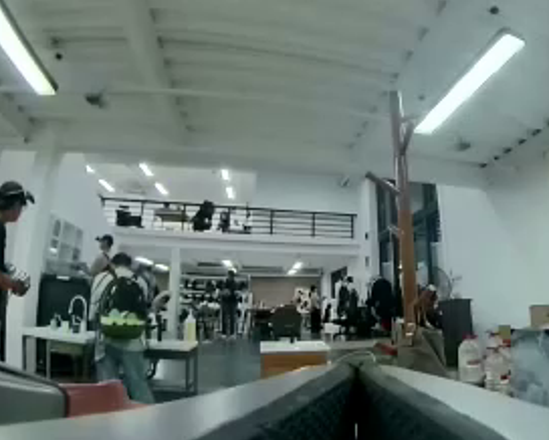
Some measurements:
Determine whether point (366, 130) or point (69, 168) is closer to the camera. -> point (366, 130)
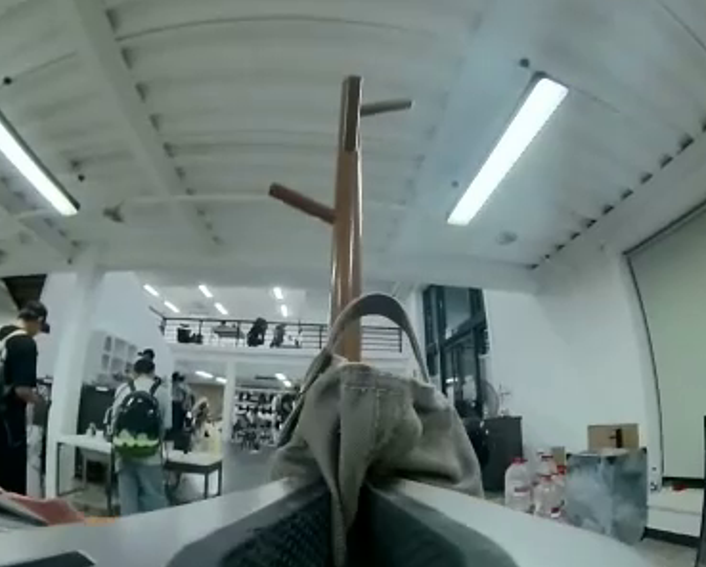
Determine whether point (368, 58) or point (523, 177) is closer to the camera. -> point (368, 58)
